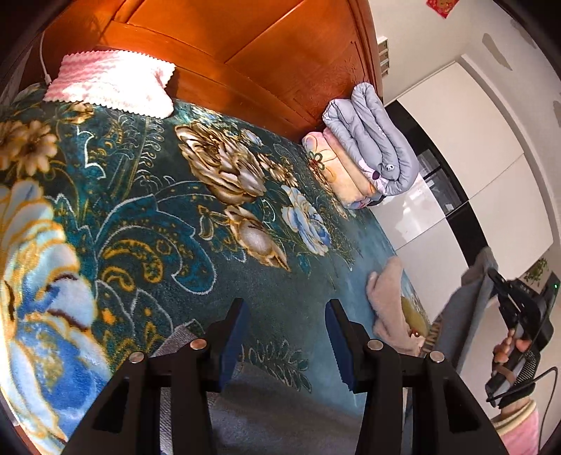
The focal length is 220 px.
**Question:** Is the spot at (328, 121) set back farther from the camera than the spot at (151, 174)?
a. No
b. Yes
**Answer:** b

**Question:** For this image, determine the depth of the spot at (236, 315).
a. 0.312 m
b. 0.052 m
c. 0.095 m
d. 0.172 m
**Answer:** c

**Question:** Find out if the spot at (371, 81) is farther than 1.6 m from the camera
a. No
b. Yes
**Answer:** a

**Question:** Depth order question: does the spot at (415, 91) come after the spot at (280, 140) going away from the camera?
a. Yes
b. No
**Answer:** a

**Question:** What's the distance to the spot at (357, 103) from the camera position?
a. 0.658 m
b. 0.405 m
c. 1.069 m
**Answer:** a

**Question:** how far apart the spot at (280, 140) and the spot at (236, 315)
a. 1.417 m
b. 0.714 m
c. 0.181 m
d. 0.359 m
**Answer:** b

